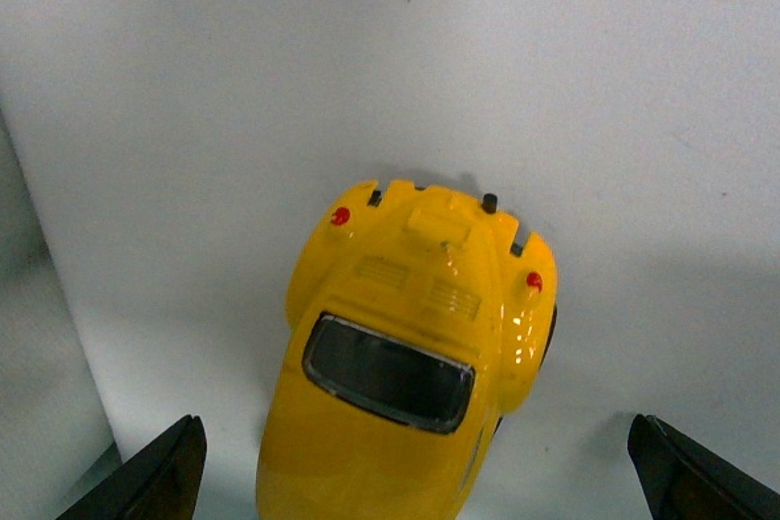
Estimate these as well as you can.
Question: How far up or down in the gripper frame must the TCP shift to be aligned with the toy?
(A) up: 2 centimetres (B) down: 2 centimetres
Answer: A

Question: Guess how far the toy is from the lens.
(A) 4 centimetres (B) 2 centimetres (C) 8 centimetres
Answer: C

